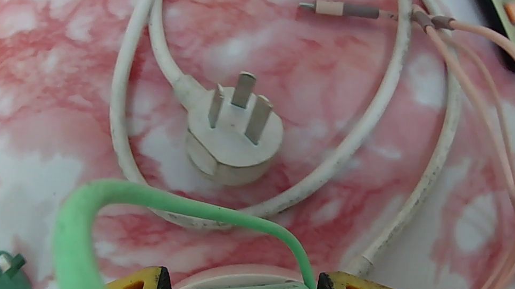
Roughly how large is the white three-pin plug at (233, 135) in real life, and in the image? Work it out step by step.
True size ≈ 4.1 cm
Endpoints: (205, 91), (259, 177)
Size in the image = √((259 - 205)² + (177 - 91)²) = 102 px
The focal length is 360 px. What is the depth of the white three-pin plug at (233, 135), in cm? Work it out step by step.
Depth = focal length · true size / size in the image = 360 · 4.1 / 102 = 14.5 cm
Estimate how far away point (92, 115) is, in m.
0.16
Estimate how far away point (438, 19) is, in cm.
16.3
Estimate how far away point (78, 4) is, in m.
0.17
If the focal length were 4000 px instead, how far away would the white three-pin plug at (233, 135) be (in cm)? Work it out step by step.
Depth = focal length · true size / size in the image = 4000 · 4.1 / 102 = 160.8 cm
